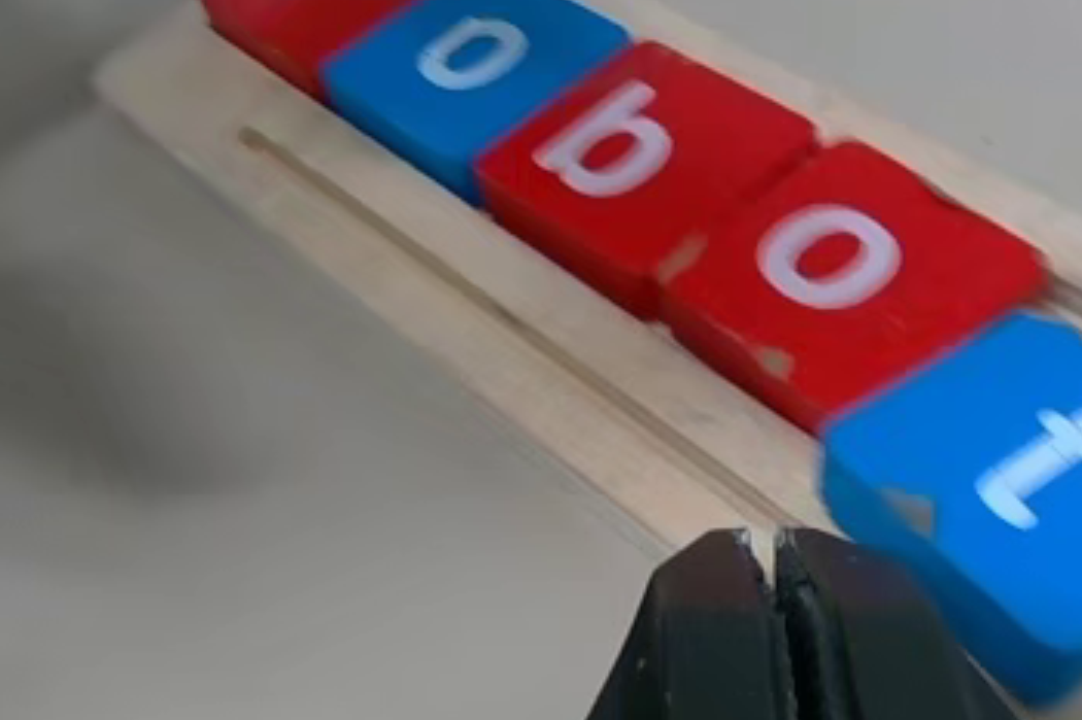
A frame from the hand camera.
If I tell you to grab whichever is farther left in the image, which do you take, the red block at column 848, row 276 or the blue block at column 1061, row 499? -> the red block
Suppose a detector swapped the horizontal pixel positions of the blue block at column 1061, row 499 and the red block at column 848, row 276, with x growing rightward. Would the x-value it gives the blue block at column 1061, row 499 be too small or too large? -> too small
